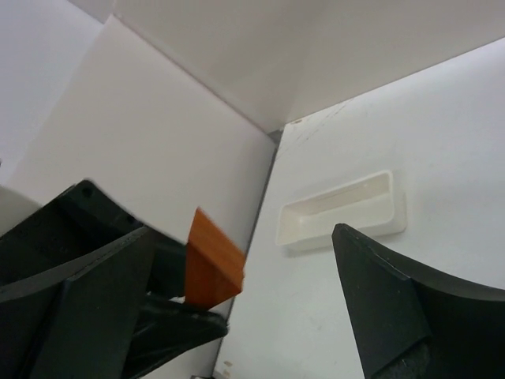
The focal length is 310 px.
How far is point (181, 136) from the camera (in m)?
0.844
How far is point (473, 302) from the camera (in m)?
0.056
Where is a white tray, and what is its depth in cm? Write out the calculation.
Pixel: (368, 204)
Endpoints: (278, 224), (404, 199)
Apparent span = sqrt((404 - 278)**2 + (224 - 199)**2) = 128 px
True span ~ 26.4 cm
Depth = focal length * true span / apparent span = 310 * 26.4 / 128 = 63.9 cm
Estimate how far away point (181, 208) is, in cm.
82.1
